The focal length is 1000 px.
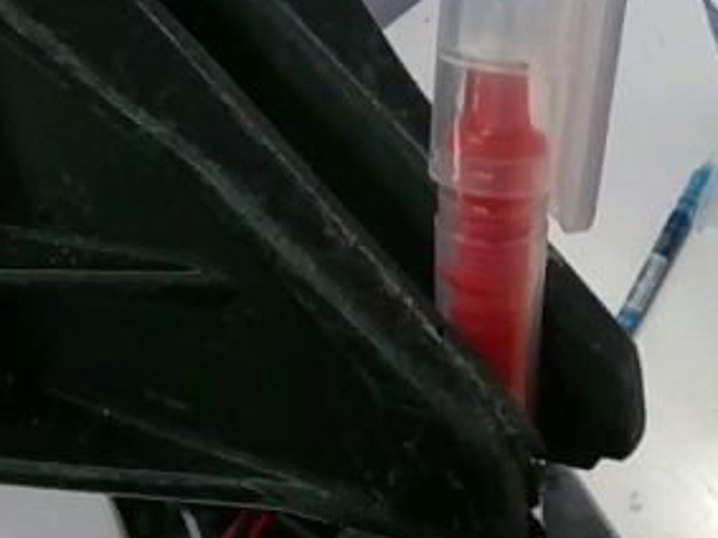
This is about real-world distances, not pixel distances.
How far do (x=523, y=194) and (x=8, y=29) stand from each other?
0.049m

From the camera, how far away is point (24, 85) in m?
0.111

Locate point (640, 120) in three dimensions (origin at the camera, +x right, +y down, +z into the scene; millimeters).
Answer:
(146, -78, 510)

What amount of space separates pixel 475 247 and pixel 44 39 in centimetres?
4.3

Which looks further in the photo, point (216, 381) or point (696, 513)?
point (696, 513)

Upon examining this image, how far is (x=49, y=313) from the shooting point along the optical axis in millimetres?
122

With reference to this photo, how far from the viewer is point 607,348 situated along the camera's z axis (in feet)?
0.312

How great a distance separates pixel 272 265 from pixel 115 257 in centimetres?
2.2

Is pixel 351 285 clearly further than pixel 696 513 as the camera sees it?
No

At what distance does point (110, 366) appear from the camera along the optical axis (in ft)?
0.387

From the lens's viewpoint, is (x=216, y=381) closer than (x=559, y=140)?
No

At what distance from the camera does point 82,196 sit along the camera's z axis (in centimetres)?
11.1

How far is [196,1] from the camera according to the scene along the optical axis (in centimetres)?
11.0

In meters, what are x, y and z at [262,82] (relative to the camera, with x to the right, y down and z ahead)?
(-0.009, -0.019, 0.108)

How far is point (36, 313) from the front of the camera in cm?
12.3

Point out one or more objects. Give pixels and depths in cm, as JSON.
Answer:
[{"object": "red pen", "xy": [485, 242], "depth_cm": 8.6}]

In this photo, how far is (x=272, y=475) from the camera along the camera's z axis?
0.105m

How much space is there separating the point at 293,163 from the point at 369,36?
0.025m
